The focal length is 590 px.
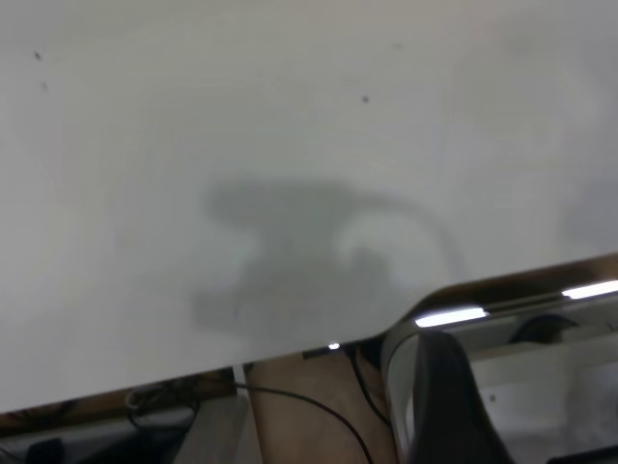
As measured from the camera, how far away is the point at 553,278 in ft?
3.359

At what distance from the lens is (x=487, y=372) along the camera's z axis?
2.361ft

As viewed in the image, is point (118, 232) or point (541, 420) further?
point (541, 420)

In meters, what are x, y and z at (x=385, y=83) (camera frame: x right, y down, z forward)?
(0.046, -0.102, 0.388)

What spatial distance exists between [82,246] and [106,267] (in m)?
0.021

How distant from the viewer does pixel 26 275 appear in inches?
15.52

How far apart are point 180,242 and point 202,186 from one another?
4.0 cm

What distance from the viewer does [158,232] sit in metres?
0.393

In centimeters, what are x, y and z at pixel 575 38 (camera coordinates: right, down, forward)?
(16.8, -13.0, 38.7)

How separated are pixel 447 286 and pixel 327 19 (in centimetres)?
19.2

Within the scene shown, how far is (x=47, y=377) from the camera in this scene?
1.312ft

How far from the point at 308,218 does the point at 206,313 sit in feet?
0.308

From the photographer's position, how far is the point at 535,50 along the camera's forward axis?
38.8 cm

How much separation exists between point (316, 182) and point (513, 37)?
0.158 metres

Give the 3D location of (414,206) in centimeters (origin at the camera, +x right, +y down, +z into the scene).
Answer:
(6.6, -2.2, 39.5)

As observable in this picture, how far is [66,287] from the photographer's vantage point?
395 millimetres

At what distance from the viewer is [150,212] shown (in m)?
0.392

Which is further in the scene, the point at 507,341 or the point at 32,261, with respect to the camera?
the point at 507,341

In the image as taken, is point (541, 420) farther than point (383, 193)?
Yes

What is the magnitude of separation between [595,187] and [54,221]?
35.7 centimetres

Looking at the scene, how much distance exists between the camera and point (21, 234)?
1.286ft
